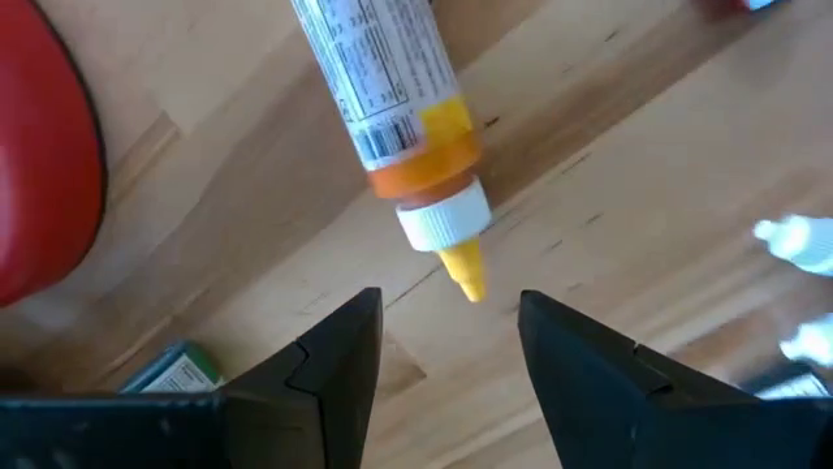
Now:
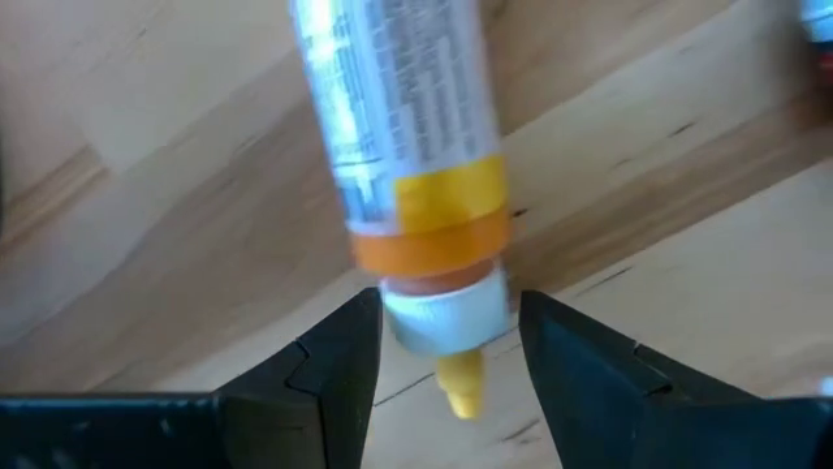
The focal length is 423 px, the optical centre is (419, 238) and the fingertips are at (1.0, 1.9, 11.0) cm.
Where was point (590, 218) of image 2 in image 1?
[549, 118]
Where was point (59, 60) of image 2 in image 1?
[136, 52]
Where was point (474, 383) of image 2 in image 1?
[476, 270]
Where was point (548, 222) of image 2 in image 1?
[515, 127]
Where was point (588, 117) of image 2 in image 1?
[534, 38]
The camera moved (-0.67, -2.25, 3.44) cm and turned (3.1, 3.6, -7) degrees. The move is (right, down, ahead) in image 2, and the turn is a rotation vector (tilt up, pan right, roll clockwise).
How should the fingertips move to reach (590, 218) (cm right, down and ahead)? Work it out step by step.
Same point in image 1: (549, 118)
Lens distortion: small
Without the rotation = (549, 118) rotated by (-3.1, -3.6, 7) degrees = (531, 159)
Shift in x = 531 - 590 = -59 px
Pixels from centre = 531 - 419 = 112 px
Depth = (focal length * move right - pixels from centre * move ahead) / shift = (423 * (-0.67) - 112 * 3.44) / (-59) = (-283.41 - 385.28) / (-59) = -668.69 / (-59) = 11.3 cm
Right of the camera = (x - centre x) * depth / focal length = (590 - 419) * 11.3 / 423 = 4.6 cm
Down from the camera = (y - centre y) * depth / focal length = (218 - 238) * 11.3 / 423 = -0.5 cm
From the fingertips = (right, down, depth) - fingertips = (4.6, -0.5, 11.3) - (1.0, 1.9, 11.0) = (3.6, -2.4, 0.3) cm
Between the fingers? no
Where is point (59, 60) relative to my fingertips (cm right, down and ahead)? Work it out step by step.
Same point in image 1: (136, 52)
Lens distortion: small
Without the rotation = (136, 52) rotated by (-3.1, -3.6, 7) degrees = (128, 36)
Shift in x = 128 - 59 = 69 px
Pixels from centre = 128 - 419 = -291 px
Depth = (focal length * move right - pixels from centre * move ahead) / shift = (423 * (-0.67) - (-291) * 3.44) / 69 = (-283.41 - (-1001.04)) / 69 = 717.63 / 69 = 10.4 cm
Right of the camera: about -9.0 cm
Down from the camera: about -4.4 cm
From the fingertips = (right, down, depth) - fingertips = (-9.0, -4.4, 10.4) - (1.0, 1.9, 11.0) = (-10.0, -6.3, -0.6) cm
Between the fingers? no
